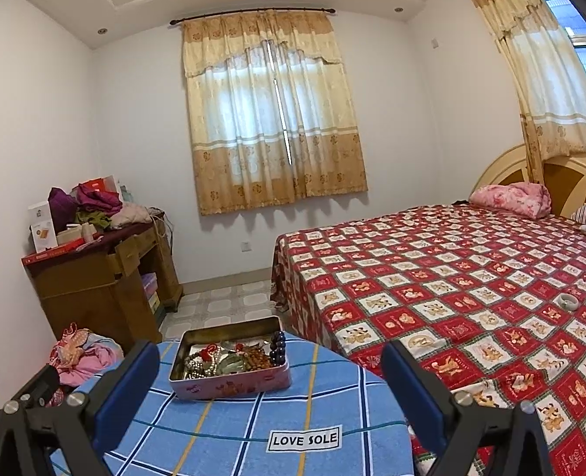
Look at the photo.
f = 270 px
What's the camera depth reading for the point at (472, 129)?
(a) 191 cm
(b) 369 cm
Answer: a
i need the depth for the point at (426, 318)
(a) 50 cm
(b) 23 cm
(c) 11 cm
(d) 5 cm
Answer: a
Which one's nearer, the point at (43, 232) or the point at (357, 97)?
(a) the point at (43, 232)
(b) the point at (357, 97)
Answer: a
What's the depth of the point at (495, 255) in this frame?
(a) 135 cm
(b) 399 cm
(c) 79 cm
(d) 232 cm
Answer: c
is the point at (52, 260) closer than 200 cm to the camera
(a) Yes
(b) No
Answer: a
